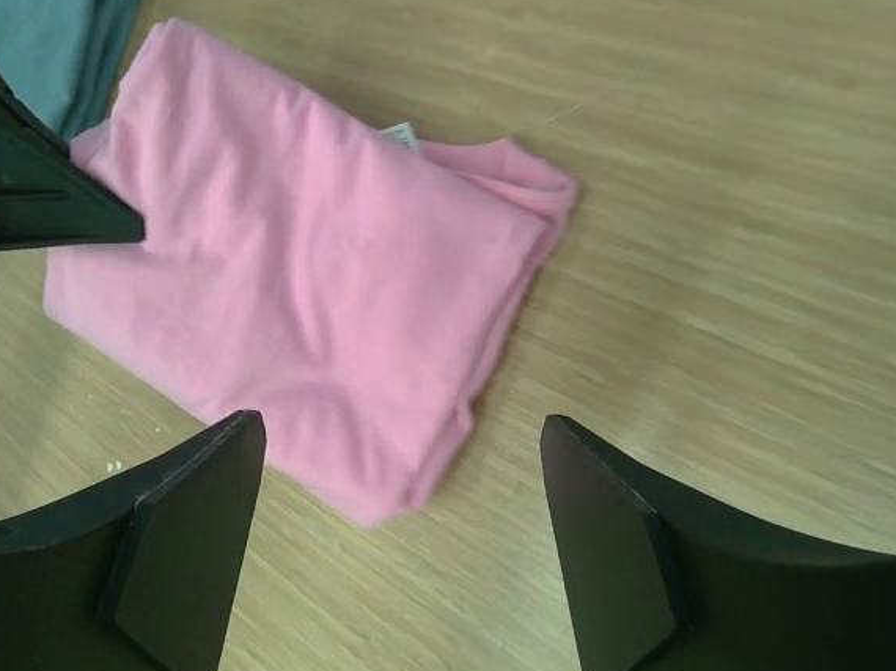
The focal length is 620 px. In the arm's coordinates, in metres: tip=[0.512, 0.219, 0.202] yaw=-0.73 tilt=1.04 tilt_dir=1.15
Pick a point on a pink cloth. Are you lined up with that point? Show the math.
Pink cloth: at (329, 277)
Where the gripper would land if lowered vertically: (570, 420)
Offset right in the image: about -0.107 m
Offset up in the image: about 0.072 m
Image right, in the arm's axes = (cos(yaw), sin(yaw)) = (cos(-0.73), sin(-0.73)) = (0.745, -0.667)
Image up, in the arm's axes = (-sin(yaw), cos(yaw)) = (0.667, 0.745)
Move = offset right * image right + offset up * image up = -0.107 * (0.745, -0.667) + 0.072 * (0.667, 0.745) = (-0.032, 0.125) m
Target = tip + move = (0.512, 0.219) + (-0.032, 0.125) = (0.480, 0.344) m
Distance to move = sqrt((-0.032)^2 + 0.125^2) = 0.129 m
Lined up (within 0.02 m)? 0.129 >= 0.02, so no
